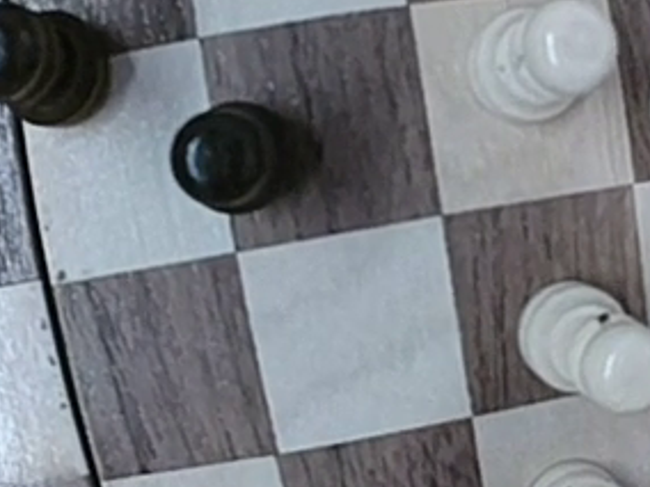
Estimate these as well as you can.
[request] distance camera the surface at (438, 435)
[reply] 11 centimeters
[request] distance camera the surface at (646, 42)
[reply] 11 centimeters
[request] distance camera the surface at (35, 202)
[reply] 11 centimeters
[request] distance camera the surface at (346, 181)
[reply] 11 centimeters
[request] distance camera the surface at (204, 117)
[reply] 8 centimeters
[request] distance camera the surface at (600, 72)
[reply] 8 centimeters
